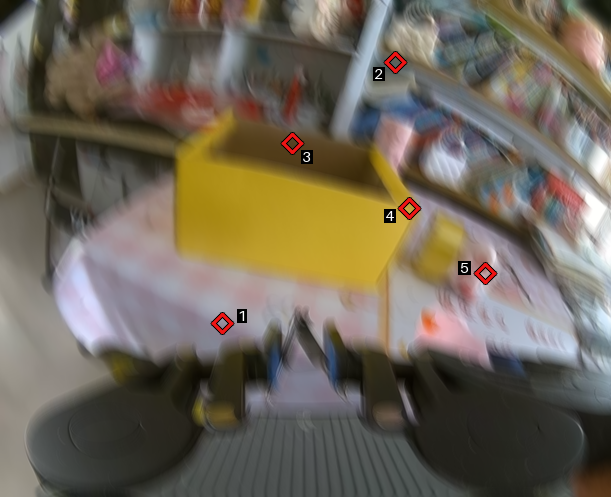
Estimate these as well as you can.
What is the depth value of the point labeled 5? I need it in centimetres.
33.6 centimeters
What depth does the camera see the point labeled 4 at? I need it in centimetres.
27.0 centimeters
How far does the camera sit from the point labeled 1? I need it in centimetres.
25.6 centimeters
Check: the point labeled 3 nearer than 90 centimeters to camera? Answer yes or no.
yes
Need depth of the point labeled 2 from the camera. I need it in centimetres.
63.7 centimeters
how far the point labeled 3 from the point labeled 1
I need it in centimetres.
31.2 centimeters
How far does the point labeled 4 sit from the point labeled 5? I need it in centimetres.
17.1 centimeters
